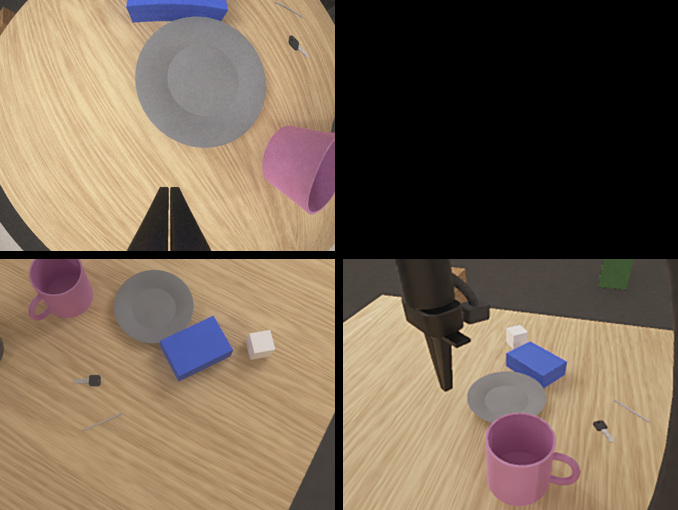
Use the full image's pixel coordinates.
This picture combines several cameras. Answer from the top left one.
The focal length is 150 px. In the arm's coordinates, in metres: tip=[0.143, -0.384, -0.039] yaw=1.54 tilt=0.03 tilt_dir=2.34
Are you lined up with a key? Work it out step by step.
Key: at (296, 46)
Where the gripper would land: (168, 166)
Error right in the picture ~ 0.194 m
Error up in the picture ~ 0.165 m
Picture right, in the arm's axes = (cos(yaw), sin(yaw)) = (cos(1.54), sin(1.54)) = (0.031, 1.000)
Picture up, in the arm's axes = (-sin(yaw), cos(yaw)) = (-1.000, 0.031)
Move = error right * picture right + error up * picture up = 0.194 * (0.031, 1.000) + 0.165 * (-1.000, 0.031) = (-0.159, 0.199) m
Goal = tip + move = (0.143, -0.384) + (-0.159, 0.199) = (-0.016, -0.185) m
Length of the move = sqrt((-0.159)**2 + 0.199**2) = 0.255 m
Lined up (within 0.02 m)? 0.255 >= 0.02, so no
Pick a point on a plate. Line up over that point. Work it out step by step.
Plate: at (200, 81)
Where the gripper would land: (168, 166)
Error right in the picture ~ 0.033 m
Error up in the picture ~ 0.092 m
Picture right, in the arm's axes = (cos(yaw), sin(yaw)) = (cos(1.54), sin(1.54)) = (0.031, 1.000)
Picture up, in the arm's axes = (-sin(yaw), cos(yaw)) = (-1.000, 0.031)
Move = error right * picture right + error up * picture up = 0.033 * (0.031, 1.000) + 0.092 * (-1.000, 0.031) = (-0.091, 0.036) m
Goal = tip + move = (0.143, -0.384) + (-0.091, 0.036) = (0.052, -0.348) m
Length of the move = sqrt((-0.091)**2 + 0.036**2) = 0.098 m
Lined up before moving (within 0.02 m)? 0.098 >= 0.02, so no
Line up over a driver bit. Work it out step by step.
Driver bit: at (288, 8)
Where the gripper would land: (168, 166)
Error right in the picture ~ 0.203 m
Error up in the picture ~ 0.241 m
Picture right, in the arm's axes = (cos(yaw), sin(yaw)) = (cos(1.54), sin(1.54)) = (0.031, 1.000)
Picture up, in the arm's axes = (-sin(yaw), cos(yaw)) = (-1.000, 0.031)
Move = error right * picture right + error up * picture up = 0.203 * (0.031, 1.000) + 0.241 * (-1.000, 0.031) = (-0.235, 0.210) m
Goal = tip + move = (0.143, -0.384) + (-0.235, 0.210) = (-0.092, -0.174) m
Length of the move = sqrt((-0.235)**2 + 0.210**2) = 0.315 m
Lined up before moving (within 0.02 m)? 0.315 >= 0.02, so no
